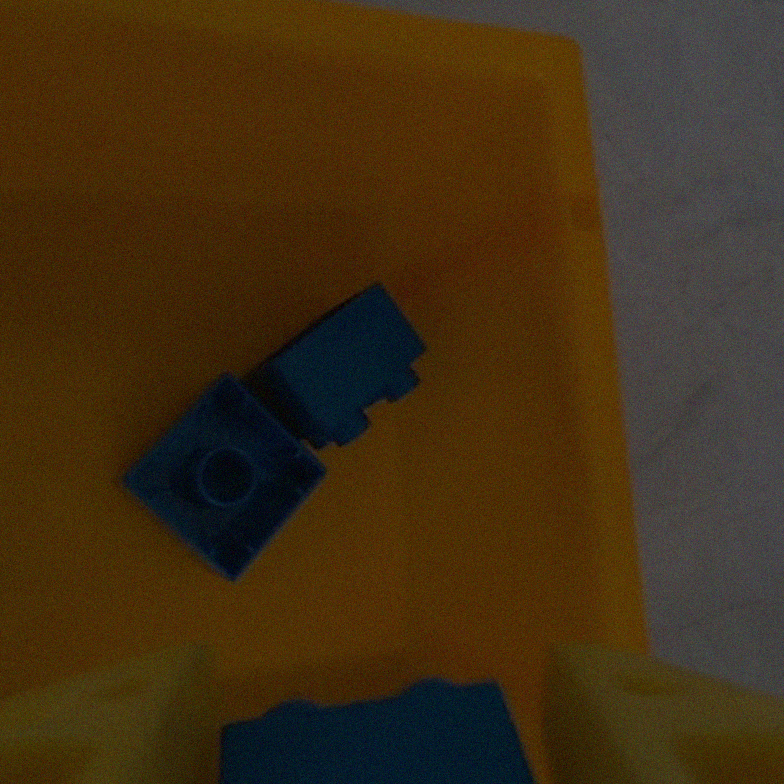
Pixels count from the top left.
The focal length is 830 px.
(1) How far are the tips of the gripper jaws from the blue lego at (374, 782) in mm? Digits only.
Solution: 14
